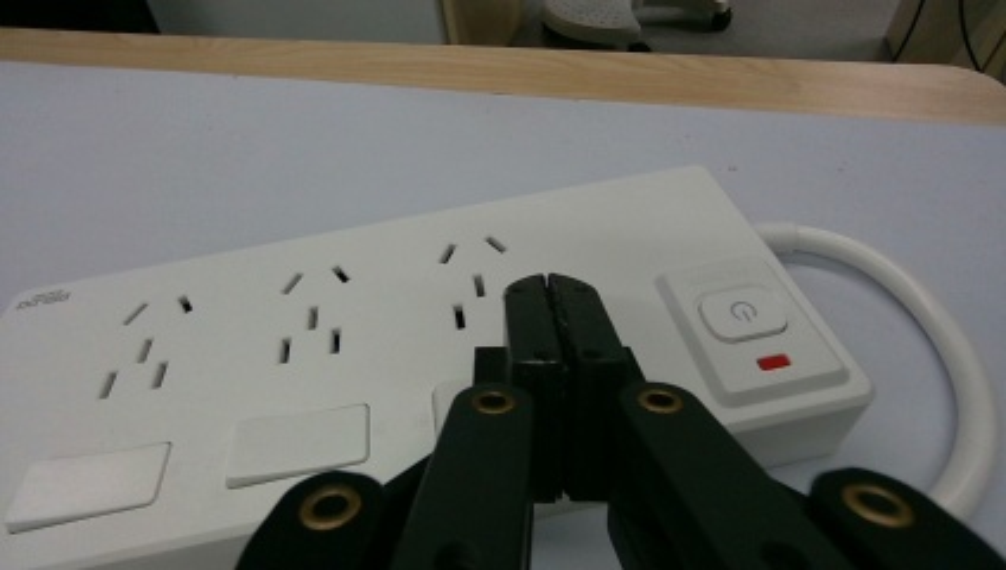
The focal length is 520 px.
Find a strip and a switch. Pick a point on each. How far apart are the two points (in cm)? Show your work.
Strip: pixel (357, 345), depth ≈ 12.6 cm
Switch: pixel (743, 317), depth ≈ 11.6 cm
Difference across the image ≈ 9.0 cm
Depth difference = 12.6 - 11.6 = 1.0 cm
Straight-line distance = sqrt(difference across the image^2 + depth difference^2) = sqrt(9.0^2 + 1.0^2) = 9.1 cm
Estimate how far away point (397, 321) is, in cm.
12.9
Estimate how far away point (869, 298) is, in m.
0.150
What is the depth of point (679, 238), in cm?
14.0
